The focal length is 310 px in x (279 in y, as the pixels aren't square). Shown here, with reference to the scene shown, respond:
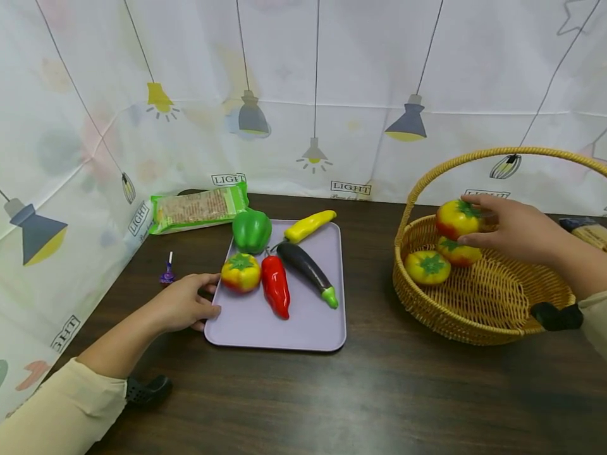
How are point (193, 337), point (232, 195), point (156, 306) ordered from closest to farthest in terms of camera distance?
point (156, 306)
point (193, 337)
point (232, 195)

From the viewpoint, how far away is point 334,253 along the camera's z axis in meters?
0.591

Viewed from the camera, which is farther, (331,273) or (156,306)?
(331,273)

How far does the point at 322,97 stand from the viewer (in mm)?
559

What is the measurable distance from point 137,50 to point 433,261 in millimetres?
651

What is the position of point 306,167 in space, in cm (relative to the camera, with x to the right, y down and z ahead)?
(0.5, -15.0, 69.5)

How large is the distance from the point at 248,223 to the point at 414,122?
362 mm

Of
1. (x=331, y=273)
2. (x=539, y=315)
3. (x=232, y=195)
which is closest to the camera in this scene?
(x=539, y=315)

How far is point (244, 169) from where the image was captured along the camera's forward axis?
0.741m

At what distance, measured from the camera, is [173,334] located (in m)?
0.473

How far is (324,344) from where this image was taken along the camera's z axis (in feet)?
1.509

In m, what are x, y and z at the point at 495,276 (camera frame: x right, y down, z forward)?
(0.333, 0.095, 0.548)

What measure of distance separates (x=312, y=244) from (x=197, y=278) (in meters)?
0.225

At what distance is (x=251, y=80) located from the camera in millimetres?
570

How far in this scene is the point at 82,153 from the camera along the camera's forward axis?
1.439 feet

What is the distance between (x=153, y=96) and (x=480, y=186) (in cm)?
70.4

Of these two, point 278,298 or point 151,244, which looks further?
point 151,244

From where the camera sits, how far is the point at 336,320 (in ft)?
1.595

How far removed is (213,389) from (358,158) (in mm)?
523

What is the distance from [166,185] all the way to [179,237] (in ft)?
0.602

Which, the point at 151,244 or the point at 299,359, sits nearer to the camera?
the point at 299,359

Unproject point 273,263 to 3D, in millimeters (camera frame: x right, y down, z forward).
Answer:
(-54, 71, 548)

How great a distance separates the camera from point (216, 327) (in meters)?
0.483
